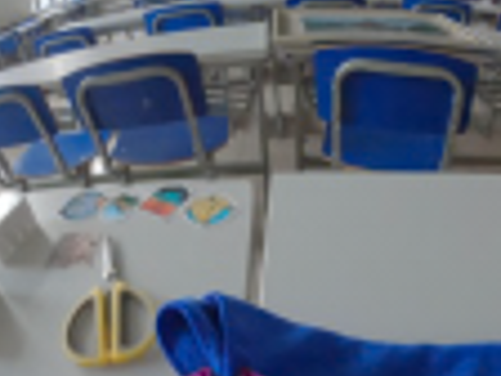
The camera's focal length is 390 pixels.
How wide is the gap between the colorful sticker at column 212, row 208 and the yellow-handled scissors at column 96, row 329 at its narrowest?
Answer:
approximately 10 centimetres
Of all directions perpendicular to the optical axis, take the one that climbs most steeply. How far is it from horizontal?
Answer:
approximately 56 degrees
